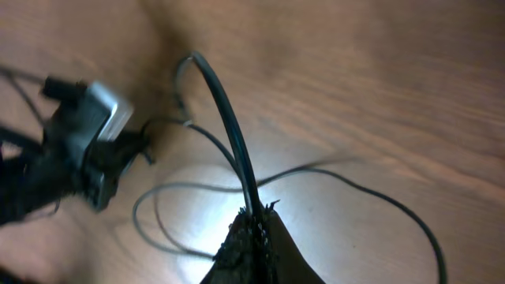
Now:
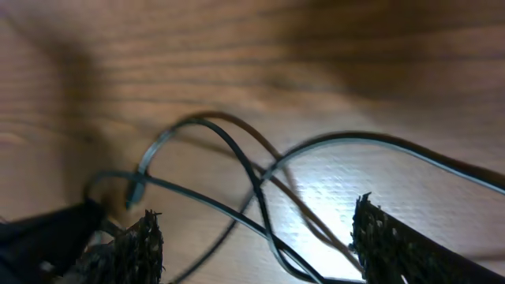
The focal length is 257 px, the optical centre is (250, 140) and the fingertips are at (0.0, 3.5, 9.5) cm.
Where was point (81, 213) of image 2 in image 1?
[136, 138]
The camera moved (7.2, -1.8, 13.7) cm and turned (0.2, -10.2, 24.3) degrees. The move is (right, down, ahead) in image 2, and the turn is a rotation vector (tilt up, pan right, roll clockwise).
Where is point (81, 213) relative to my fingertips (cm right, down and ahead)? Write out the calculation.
In image 1: (136, 138)
Lens distortion: small
With the camera's turn undone = (136, 138) rotated by (-0.2, 10.2, -24.3) degrees = (195, 174)
Disparity in x = 195 − 81 = 114 px
Pixels from centre = 195 − 250 = -55 px
Depth = (focal length × move right − pixels from centre × move ahead) / disparity = (257 × 7.2 − (-55) × 13.7) / 114 = (1850.4 − (-753.5)) / 114 = 2603.9 / 114 = 22.8 cm
Right of the camera = (x − centre x) × depth / focal length = (81 − 250) × 22.8 / 257 = -15.0 cm
Down from the camera = (y − centre y) × depth / focal length = (213 − 140) × 22.8 / 257 = 6.5 cm
From the fingertips = (right, down, depth) − fingertips = (-15.0, 6.5, 22.8) − (0.0, 3.5, 9.5) = (-15.0, 3.0, 13.3) cm
Would the fingertips close on that exact spot? no
